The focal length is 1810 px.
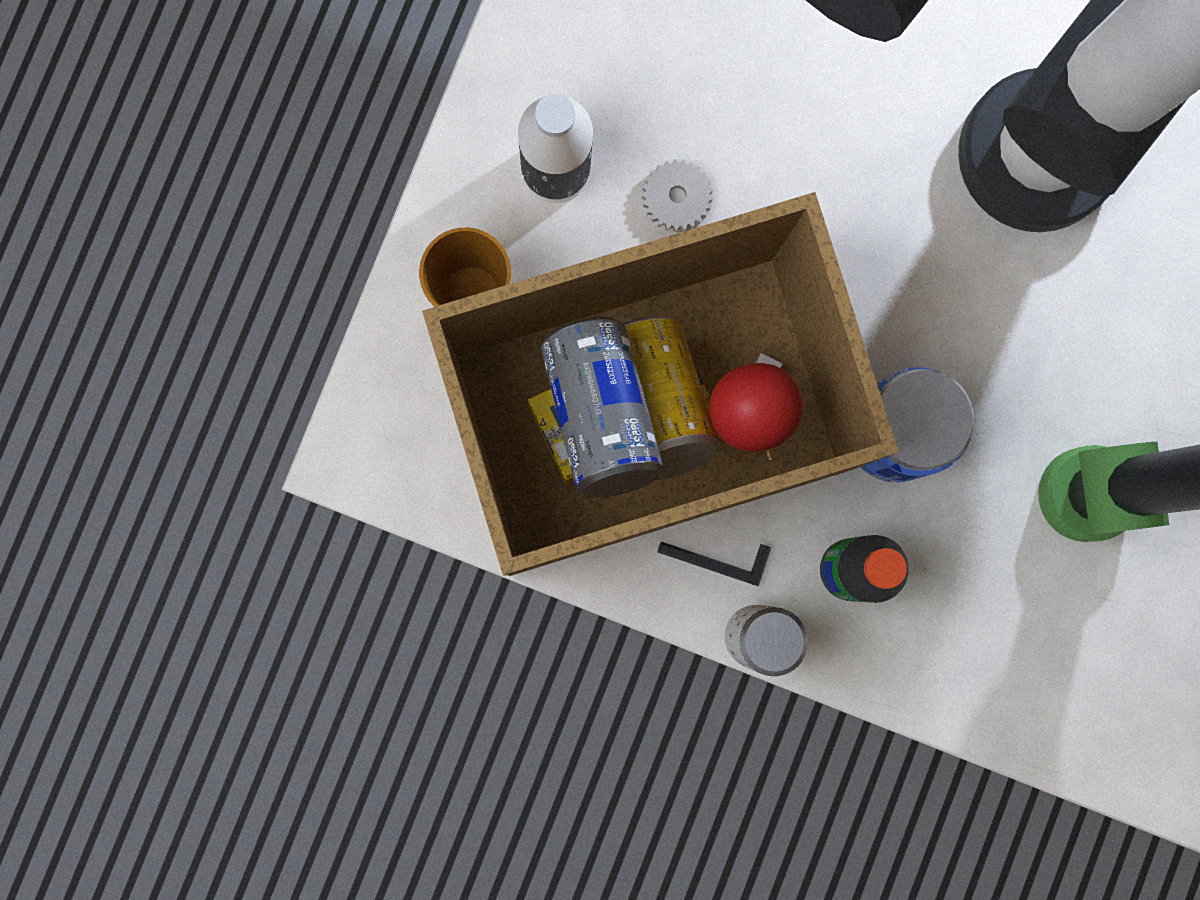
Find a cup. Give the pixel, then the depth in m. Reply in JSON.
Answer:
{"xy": [462, 265], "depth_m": 1.526}

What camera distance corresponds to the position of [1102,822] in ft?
7.193

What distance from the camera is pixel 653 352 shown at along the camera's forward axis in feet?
4.547

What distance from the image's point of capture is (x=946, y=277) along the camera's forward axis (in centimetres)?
154.8

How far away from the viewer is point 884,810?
7.178 ft

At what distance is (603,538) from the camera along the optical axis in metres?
1.305

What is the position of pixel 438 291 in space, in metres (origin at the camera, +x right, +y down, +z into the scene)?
(-0.133, -0.131, 1.499)

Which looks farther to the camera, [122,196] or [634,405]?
[122,196]

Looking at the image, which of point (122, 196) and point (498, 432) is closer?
point (498, 432)

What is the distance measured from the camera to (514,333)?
59.07 inches

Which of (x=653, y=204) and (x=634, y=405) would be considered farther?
(x=653, y=204)

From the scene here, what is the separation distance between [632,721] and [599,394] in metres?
0.943

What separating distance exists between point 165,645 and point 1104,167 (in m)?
1.313

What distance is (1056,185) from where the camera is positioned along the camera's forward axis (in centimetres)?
149.3

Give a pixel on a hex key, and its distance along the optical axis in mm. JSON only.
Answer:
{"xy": [719, 565], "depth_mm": 1517}

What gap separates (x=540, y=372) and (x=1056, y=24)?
538 millimetres

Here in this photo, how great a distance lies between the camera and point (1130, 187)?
5.108 feet

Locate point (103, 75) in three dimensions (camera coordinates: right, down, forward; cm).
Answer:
(-61.0, -46.0, 223.1)

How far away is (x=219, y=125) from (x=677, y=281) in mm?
945
